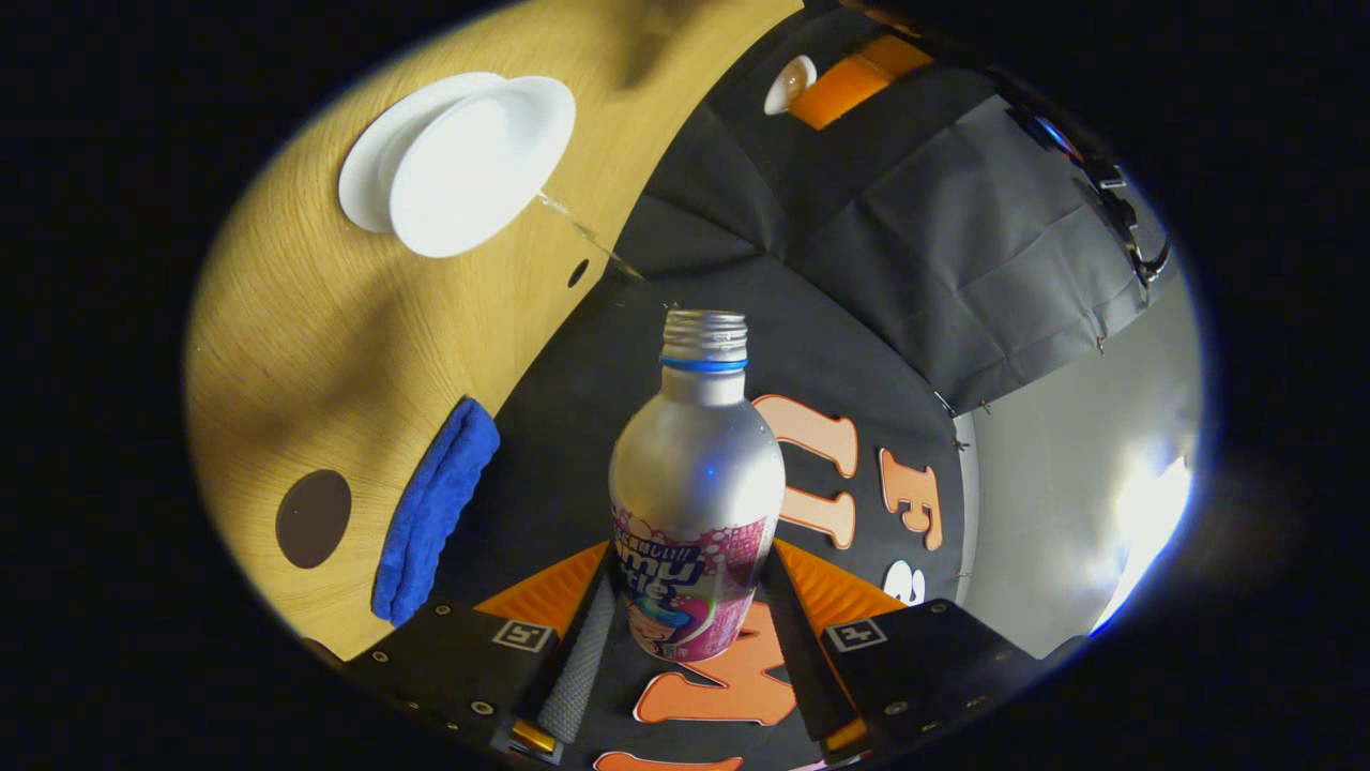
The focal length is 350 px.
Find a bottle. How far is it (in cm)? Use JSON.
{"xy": [697, 464], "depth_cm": 9.2}
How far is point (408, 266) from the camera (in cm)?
13.4
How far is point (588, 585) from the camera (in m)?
0.100
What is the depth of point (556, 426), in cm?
48.6
